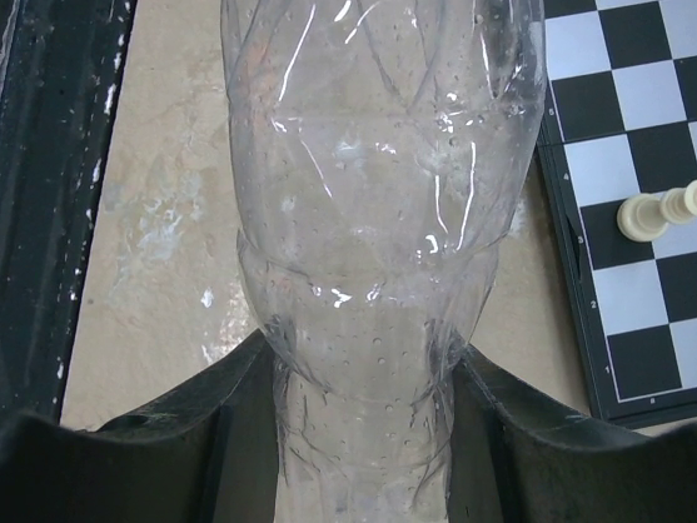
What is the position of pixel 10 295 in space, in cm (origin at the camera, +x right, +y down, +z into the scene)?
(-19.0, 1.9, 28.1)

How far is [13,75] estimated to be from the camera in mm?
291

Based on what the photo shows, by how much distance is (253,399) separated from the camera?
97 millimetres

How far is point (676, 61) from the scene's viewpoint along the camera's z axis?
0.269m

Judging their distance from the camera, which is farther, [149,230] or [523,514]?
[149,230]

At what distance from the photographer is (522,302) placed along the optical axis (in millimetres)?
279

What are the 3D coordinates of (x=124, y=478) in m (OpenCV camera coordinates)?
(-0.022, 0.021, 0.048)

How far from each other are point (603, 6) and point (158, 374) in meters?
0.326

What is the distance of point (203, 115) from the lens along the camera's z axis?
0.293 m

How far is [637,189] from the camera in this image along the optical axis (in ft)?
0.863

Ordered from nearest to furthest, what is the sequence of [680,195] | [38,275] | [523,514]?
[523,514] → [680,195] → [38,275]

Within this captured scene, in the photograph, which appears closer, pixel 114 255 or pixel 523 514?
pixel 523 514

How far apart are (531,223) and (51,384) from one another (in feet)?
0.942

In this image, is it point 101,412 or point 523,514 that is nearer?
point 523,514

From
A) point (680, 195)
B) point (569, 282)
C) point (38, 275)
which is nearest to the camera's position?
point (680, 195)

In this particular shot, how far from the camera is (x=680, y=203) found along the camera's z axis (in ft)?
0.709

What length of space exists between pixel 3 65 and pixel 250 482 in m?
0.308

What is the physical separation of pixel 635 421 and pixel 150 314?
0.891ft

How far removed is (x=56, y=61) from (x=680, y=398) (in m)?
0.398

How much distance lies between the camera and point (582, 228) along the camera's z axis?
26.2 cm

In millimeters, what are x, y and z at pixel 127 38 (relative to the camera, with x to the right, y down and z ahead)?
(-131, -132, 296)

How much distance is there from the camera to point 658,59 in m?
0.269

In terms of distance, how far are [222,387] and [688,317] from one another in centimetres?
26.4
